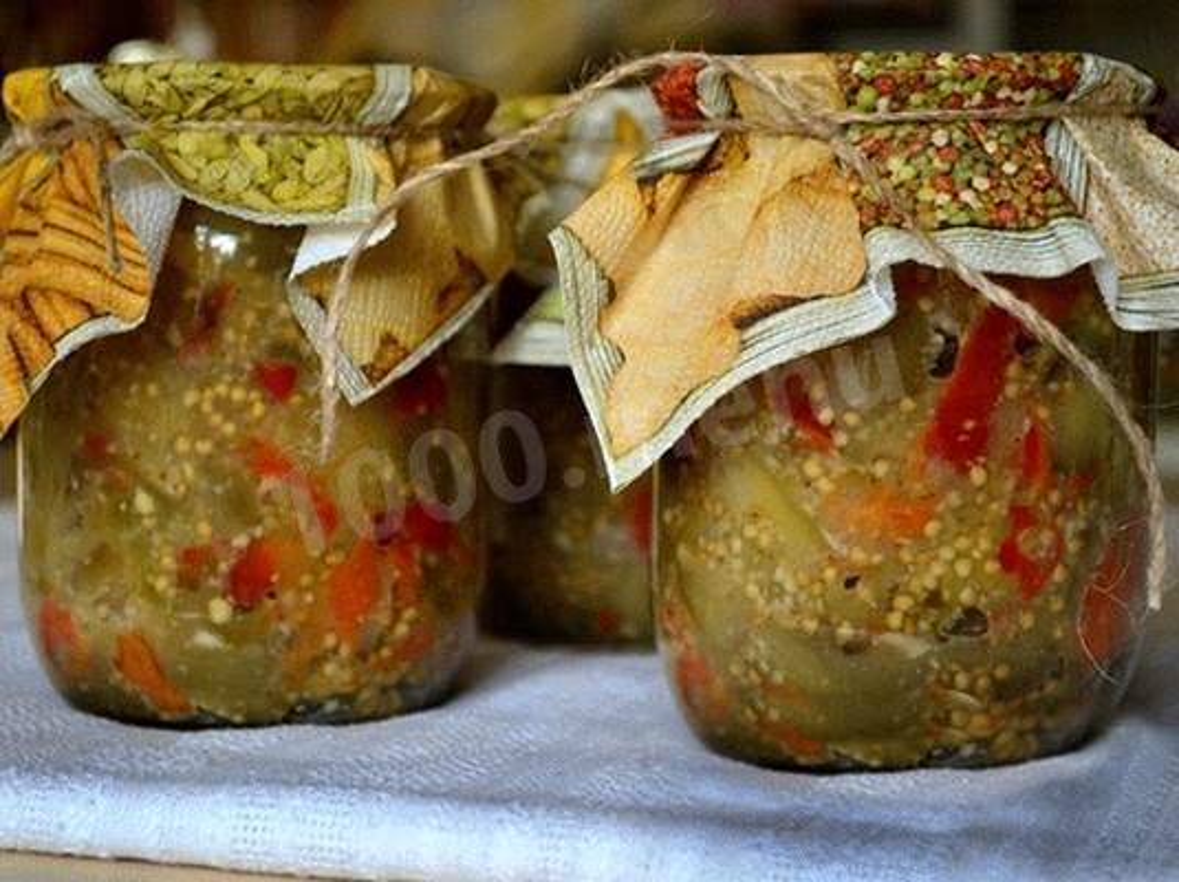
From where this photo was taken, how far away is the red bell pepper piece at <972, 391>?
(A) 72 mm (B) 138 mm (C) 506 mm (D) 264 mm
(C)
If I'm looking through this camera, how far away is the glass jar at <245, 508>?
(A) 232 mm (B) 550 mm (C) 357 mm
(B)
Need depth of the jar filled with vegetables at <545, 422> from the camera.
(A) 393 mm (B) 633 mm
(B)
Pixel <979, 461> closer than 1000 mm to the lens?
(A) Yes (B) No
(A)
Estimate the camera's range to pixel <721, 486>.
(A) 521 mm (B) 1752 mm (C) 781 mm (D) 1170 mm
(A)
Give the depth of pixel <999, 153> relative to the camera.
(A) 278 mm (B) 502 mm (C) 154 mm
(B)
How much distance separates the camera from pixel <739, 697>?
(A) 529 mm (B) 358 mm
(A)
